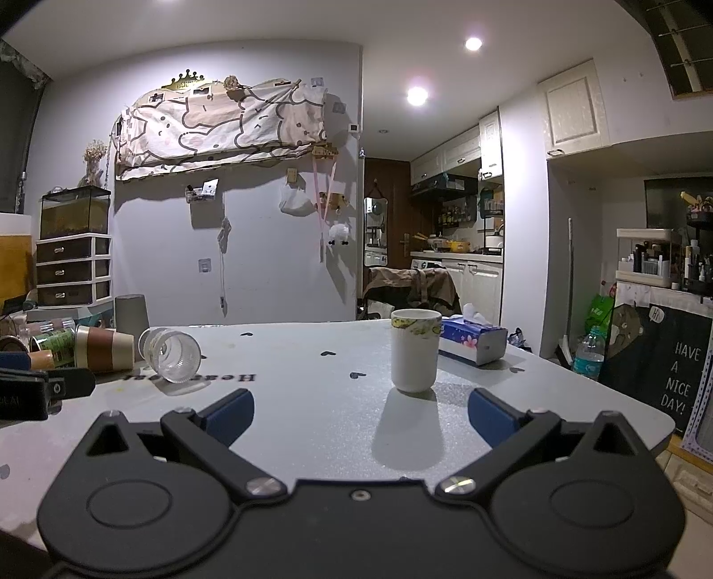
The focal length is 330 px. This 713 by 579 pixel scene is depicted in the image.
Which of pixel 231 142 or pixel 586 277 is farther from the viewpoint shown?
pixel 586 277

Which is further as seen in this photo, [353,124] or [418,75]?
[418,75]

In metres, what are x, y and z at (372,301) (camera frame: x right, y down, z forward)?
(0.038, -0.034, 1.486)

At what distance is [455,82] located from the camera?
1611 millimetres

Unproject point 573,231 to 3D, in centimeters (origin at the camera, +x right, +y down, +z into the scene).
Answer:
(122.1, -45.2, 162.0)

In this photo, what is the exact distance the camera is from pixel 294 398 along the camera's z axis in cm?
40.2

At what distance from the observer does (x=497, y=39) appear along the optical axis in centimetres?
110.2

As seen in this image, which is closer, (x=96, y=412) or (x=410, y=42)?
(x=96, y=412)

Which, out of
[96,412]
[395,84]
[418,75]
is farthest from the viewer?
[395,84]

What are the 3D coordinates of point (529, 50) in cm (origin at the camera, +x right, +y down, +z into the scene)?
(83.3, -129.9, 112.6)

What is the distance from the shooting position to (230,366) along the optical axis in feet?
1.648

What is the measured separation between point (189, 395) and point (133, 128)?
4.539 ft

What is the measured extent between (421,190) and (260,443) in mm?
3367

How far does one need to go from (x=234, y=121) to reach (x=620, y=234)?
1850 millimetres

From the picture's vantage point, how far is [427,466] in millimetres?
263

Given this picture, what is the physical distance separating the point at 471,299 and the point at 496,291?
0.322m

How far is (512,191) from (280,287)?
5.061 ft

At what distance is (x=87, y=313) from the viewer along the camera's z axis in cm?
95.4

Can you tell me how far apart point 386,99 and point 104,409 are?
90.49 inches

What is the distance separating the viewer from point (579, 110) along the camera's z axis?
1186 millimetres

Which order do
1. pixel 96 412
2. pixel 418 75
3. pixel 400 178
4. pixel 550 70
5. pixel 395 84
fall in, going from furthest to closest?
1. pixel 400 178
2. pixel 395 84
3. pixel 418 75
4. pixel 550 70
5. pixel 96 412

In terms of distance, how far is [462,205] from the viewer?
3258 mm

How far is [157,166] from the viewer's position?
3.658ft
